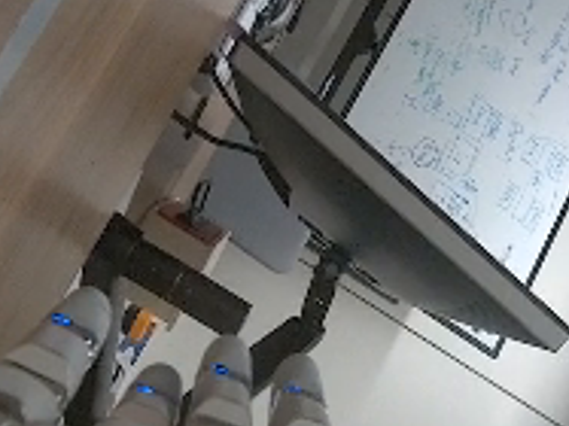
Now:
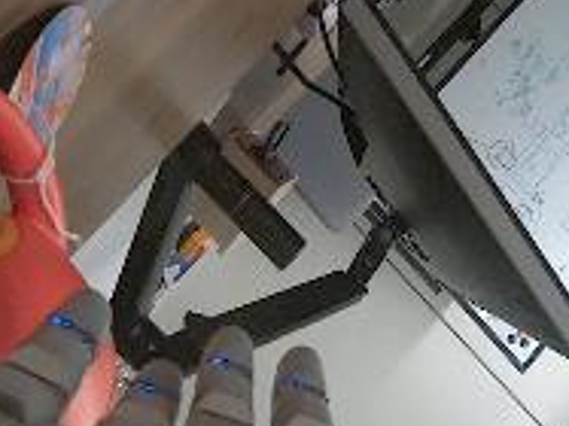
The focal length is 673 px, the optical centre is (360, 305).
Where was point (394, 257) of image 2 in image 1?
[347, 283]
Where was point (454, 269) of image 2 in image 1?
[404, 283]
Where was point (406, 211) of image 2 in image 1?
[343, 240]
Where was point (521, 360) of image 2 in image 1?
[491, 346]
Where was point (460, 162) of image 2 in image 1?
[382, 180]
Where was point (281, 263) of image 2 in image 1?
[231, 330]
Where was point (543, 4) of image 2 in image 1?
out of view
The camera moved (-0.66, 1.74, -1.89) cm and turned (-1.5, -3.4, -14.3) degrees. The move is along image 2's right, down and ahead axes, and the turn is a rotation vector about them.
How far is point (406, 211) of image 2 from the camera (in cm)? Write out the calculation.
Match in image 1: (343, 240)
Lens distortion: small, but non-square pixels can throw off triangulation
Depth by eye ≈ 78.1 cm
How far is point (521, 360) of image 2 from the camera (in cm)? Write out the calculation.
Match in image 1: (491, 346)
Lens distortion: small
Without the rotation = (491, 346) rotated by (1.5, 3.4, 14.3) degrees = (520, 365)
Parallax in y = 365 − 360 = 5 px, too small to triangulate
Depth by eye ≈ 215.5 cm
